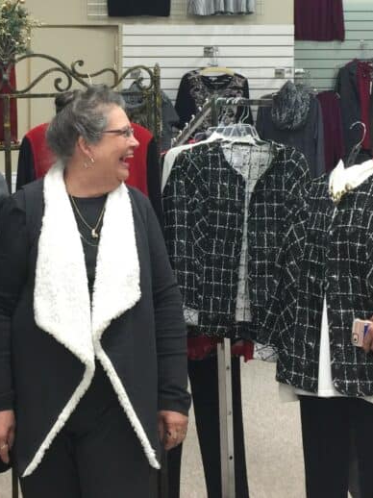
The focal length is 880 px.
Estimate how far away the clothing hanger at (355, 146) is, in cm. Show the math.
Opposite edges: (359, 120), (349, 166)
True span ≈ 17.6 cm
Span in pixels = √((359 - 349)² + (166 - 120)²) = 47 px
Depth = focal length × true span / span in pixels = 880 × 17.6 / 47 = 329.5 cm
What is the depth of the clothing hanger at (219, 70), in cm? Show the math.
Opposite edges: (198, 71), (234, 70)
True span ≈ 30.7 cm
Span in pixels = √((234 - 198)² + (71 - 70)²) = 36 px
Depth = focal length × true span / span in pixels = 880 × 30.7 / 36 = 750.4 cm
